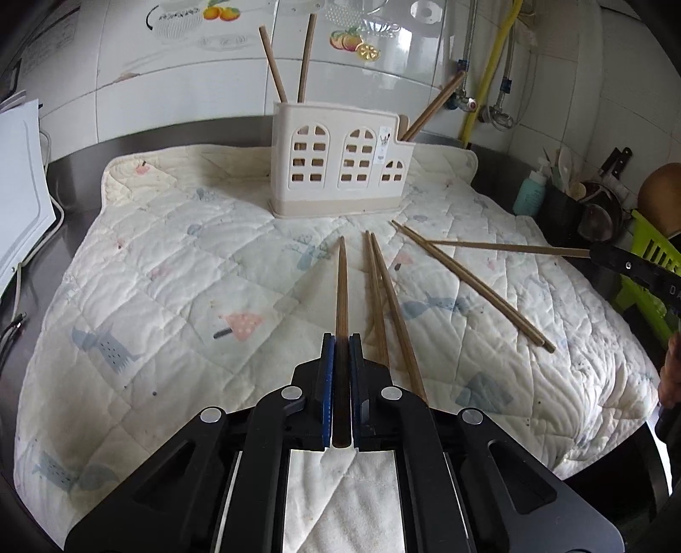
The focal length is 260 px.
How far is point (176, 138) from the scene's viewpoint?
32.8 centimetres

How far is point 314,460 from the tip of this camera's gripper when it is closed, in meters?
0.070

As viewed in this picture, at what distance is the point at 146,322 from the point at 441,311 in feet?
0.830

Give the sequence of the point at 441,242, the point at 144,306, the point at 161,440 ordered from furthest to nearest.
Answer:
the point at 441,242 > the point at 144,306 > the point at 161,440

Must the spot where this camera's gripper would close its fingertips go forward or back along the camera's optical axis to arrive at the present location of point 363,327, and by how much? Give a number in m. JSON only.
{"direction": "forward", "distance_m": 0.068}

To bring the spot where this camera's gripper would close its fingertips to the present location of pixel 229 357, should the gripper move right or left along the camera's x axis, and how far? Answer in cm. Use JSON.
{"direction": "left", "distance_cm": 7.7}

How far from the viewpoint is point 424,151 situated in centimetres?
48.8

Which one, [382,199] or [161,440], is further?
[382,199]

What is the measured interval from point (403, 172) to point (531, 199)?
385 millimetres

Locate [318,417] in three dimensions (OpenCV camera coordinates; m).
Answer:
(-0.007, 0.041, 0.068)

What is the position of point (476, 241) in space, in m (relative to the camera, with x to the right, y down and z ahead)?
(0.194, -0.049, 0.346)

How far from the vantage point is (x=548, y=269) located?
319mm

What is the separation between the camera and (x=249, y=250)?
0.255 m

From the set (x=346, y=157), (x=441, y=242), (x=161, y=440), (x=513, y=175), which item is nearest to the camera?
(x=161, y=440)

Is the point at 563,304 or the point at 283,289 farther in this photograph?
the point at 563,304

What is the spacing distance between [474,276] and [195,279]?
28.4 cm

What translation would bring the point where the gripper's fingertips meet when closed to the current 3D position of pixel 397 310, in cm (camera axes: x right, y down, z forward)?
(4.6, -0.6, 8.4)

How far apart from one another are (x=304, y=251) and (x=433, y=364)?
165mm

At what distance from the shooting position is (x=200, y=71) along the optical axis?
11.22 inches

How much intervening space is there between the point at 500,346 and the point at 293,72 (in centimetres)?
49.3

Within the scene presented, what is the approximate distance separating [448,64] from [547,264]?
45.8cm

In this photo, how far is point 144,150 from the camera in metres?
0.312

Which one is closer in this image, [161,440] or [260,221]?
[161,440]

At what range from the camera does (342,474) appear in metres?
0.112

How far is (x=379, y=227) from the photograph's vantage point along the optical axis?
1.083 feet

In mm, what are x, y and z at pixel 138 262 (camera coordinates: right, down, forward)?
(-216, -13, 214)

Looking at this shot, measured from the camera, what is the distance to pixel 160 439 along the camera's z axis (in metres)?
0.102
